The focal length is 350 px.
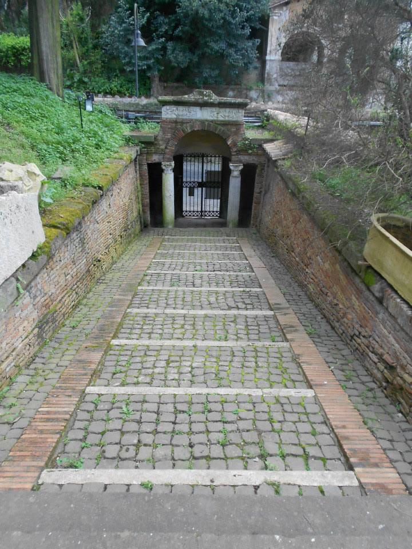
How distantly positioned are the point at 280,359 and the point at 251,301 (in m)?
1.84

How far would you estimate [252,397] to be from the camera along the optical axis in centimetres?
370

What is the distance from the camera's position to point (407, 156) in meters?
4.14

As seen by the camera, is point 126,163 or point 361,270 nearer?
point 361,270

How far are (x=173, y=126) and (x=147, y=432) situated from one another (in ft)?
35.6

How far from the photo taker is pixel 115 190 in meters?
8.93

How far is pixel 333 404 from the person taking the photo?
3.66 metres

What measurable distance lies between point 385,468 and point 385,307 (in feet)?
5.48

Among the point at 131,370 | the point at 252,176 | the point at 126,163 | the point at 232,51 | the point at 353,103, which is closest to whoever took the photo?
the point at 131,370

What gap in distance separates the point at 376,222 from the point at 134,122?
39.9ft

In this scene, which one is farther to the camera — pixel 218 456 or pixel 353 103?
pixel 353 103

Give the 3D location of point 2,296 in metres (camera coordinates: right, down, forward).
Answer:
(-2.04, 0.22, 3.52)

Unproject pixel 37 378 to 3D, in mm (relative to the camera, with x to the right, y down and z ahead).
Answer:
(-1863, 1155, 3879)

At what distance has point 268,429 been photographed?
131 inches

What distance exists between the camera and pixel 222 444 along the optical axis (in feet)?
10.3

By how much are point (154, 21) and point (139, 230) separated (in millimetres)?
11802

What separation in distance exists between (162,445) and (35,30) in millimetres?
14264

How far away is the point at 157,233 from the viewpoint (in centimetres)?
1244

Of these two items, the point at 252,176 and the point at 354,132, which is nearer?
the point at 354,132

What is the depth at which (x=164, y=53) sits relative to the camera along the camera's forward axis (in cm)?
1781

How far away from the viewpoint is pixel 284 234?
8828 mm

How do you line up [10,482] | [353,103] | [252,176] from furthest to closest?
[252,176] > [353,103] > [10,482]

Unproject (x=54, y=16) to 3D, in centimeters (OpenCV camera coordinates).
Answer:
(-518, -878, 1195)
